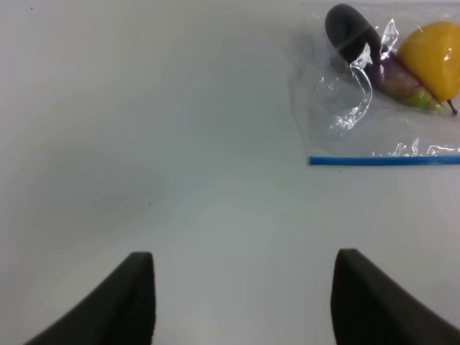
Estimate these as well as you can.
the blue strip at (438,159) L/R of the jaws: right
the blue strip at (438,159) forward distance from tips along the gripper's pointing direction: 11.9 inches
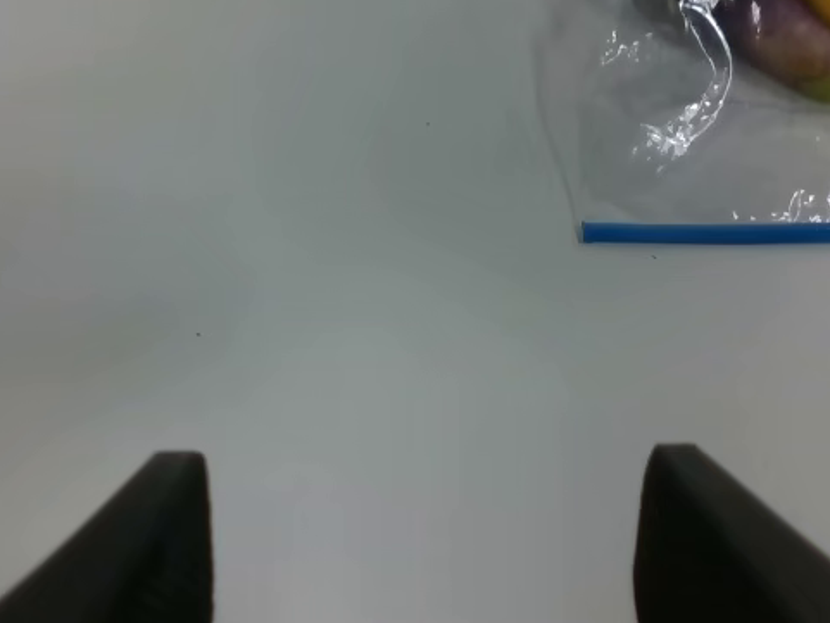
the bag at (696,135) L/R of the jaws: right
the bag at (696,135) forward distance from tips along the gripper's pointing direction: 13.7 inches
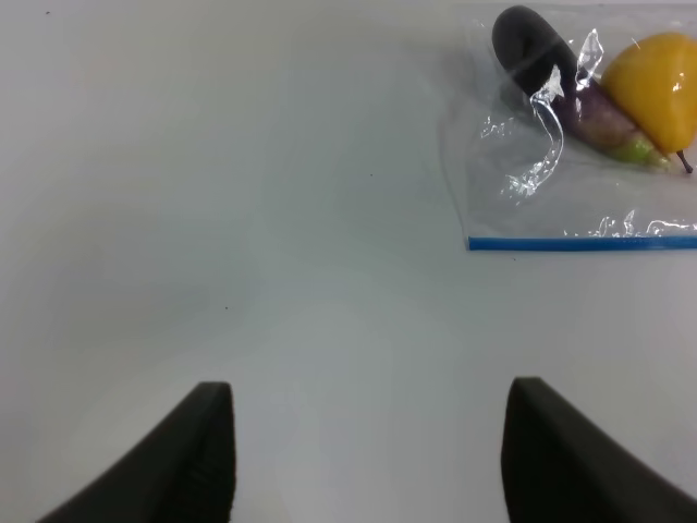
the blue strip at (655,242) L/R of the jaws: right
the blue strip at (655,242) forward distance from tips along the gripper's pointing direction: 11.9 inches
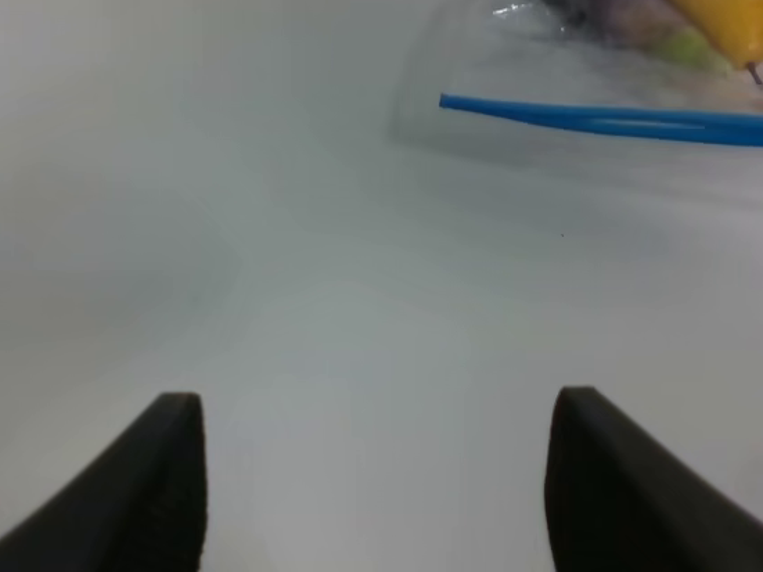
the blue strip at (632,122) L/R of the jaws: right
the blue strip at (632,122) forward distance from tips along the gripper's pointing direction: 13.9 inches
